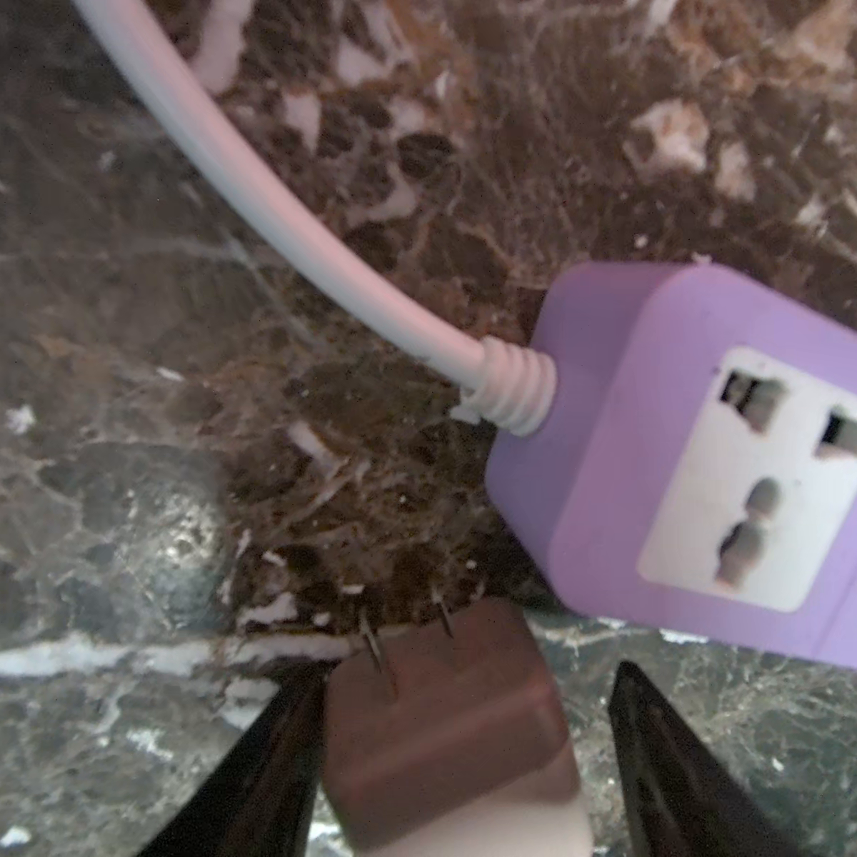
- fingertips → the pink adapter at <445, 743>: 20 mm
